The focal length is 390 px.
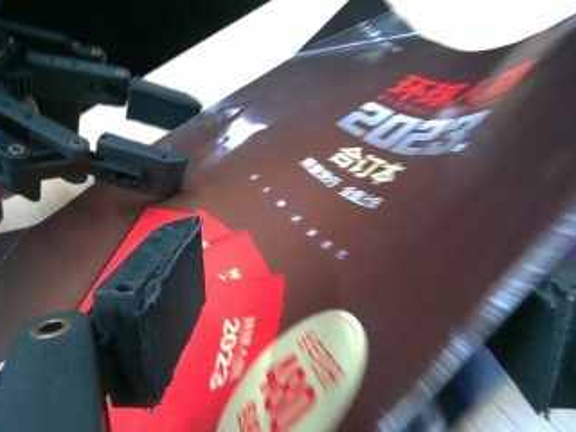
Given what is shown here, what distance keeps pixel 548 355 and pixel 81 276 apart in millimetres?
184

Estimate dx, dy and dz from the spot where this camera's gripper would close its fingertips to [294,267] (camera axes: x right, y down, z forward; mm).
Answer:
(-9, 12, 32)

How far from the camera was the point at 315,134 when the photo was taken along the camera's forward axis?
0.625 ft

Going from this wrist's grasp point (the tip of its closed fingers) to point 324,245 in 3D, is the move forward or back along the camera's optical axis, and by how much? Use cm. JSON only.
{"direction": "forward", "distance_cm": 3.4}

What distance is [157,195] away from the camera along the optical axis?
0.190 metres

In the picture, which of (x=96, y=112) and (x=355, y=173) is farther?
(x=96, y=112)

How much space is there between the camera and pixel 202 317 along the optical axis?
0.470 feet

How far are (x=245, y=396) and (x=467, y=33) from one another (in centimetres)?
28.5

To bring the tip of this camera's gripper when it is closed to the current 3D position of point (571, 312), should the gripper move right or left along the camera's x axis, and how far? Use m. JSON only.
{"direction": "right", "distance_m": 0.034}

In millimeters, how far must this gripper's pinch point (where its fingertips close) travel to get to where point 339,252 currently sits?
29

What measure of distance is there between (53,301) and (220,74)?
0.776 ft

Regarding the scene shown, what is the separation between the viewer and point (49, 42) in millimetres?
213

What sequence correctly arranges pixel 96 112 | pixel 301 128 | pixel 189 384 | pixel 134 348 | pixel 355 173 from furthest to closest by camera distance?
1. pixel 96 112
2. pixel 301 128
3. pixel 355 173
4. pixel 189 384
5. pixel 134 348

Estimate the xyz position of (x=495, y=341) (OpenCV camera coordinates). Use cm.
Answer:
(4.4, 2.7, 8.1)

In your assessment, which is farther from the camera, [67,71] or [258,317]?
[67,71]

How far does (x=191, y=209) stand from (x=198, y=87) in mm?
192

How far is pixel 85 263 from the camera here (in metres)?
0.187

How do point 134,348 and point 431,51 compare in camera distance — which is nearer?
point 134,348

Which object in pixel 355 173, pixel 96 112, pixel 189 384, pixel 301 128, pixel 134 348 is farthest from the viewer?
pixel 96 112

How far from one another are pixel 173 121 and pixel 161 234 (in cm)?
16.3

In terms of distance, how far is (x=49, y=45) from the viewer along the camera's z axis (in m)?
0.213

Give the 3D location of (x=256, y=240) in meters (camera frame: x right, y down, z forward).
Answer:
(-0.013, 0.010, 0.158)

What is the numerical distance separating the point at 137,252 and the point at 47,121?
0.129m

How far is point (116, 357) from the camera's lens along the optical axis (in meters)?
0.065

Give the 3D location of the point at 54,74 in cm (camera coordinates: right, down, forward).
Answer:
(-12.1, -7.4, 20.5)

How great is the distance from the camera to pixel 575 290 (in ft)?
0.205

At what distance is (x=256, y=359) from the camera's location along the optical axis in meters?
0.127
